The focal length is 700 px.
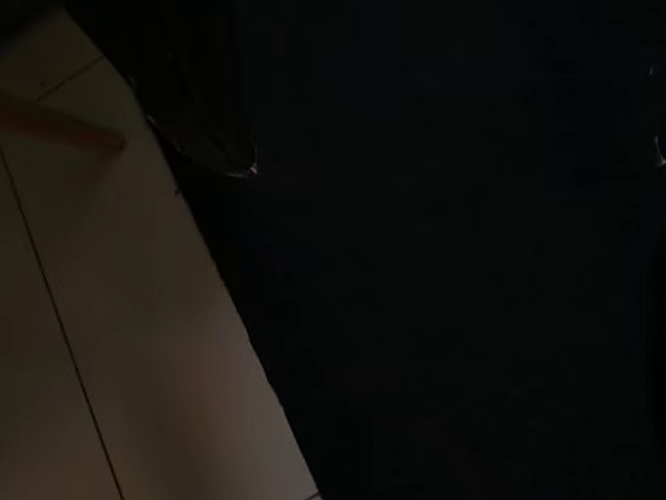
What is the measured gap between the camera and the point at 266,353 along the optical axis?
67.3 cm

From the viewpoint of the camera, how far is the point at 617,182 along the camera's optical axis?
1.951ft

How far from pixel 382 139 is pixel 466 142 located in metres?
0.080

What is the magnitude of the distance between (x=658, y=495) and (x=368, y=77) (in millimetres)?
452

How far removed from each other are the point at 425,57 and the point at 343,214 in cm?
16.9

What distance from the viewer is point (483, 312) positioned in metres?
0.615

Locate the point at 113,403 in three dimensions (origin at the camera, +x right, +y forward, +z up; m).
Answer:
(-0.223, 0.737, -0.157)

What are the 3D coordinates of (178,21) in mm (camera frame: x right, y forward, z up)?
(-16, 72, 24)

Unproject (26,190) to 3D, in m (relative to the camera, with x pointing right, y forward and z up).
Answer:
(-0.343, 0.812, 0.067)

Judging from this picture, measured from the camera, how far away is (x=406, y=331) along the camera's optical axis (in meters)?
0.632

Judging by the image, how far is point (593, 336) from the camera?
587 millimetres

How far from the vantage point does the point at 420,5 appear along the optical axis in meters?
0.662

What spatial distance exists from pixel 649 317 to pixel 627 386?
0.062 metres

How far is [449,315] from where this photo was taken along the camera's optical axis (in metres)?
0.622

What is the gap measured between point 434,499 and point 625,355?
0.209m

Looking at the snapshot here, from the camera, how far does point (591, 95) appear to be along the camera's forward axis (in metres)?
0.608

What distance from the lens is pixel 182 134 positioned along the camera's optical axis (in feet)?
0.291

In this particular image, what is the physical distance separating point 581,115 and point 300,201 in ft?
0.897
